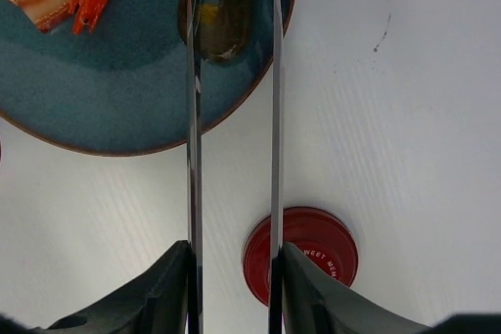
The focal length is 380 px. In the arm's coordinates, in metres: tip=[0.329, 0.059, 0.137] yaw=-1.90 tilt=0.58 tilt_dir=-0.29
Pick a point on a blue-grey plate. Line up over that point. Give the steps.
Blue-grey plate: pixel (103, 91)
Spot straight below the gripper: (240, 176)
Error right in the picture ≈ -0.086 m
Error up in the picture ≈ 0.058 m
Picture right, in the arm's axes = (cos(yaw), sin(yaw)) = (cos(-1.90), sin(-1.90)) = (-0.323, -0.946)
Picture up, in the arm's axes = (-sin(yaw), cos(yaw)) = (0.946, -0.323)
Move = error right · picture right + error up · picture up = -0.086 · (-0.323, -0.946) + 0.058 · (0.946, -0.323) = (0.083, 0.063) m
Goal = tip + move = (0.329, 0.059) + (0.083, 0.063) = (0.412, 0.122) m
Length of the move = √(0.083² + 0.063²) = 0.104 m
Already lined up (within 0.02 m)? 0.104 ≥ 0.02, so no
